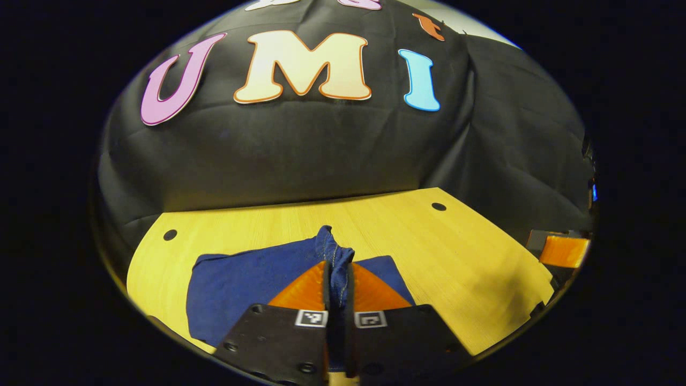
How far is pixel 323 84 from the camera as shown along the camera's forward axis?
12.83 inches

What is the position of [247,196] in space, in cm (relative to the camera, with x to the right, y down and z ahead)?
(-26.5, 0.2, 43.0)

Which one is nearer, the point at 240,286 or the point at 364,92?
the point at 240,286

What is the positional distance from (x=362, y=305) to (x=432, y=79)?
666mm

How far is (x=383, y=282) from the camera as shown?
10.4cm

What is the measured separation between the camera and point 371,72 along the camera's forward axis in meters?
0.338

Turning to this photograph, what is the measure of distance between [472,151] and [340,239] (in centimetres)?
74.5

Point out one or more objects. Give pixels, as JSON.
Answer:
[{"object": "table", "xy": [471, 257]}, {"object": "jeans", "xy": [252, 273]}]

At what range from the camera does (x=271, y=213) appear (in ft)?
1.468

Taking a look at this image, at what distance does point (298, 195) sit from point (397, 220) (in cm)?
29.2

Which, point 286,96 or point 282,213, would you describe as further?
point 282,213

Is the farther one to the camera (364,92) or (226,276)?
(364,92)

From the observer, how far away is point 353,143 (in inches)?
17.46

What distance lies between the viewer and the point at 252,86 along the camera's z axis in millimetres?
274

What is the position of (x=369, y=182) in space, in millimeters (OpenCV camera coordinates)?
(86, -48, 535)

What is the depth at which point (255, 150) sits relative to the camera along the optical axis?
36.8 cm

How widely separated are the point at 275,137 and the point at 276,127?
0.029 meters

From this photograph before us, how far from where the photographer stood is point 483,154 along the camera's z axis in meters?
0.571
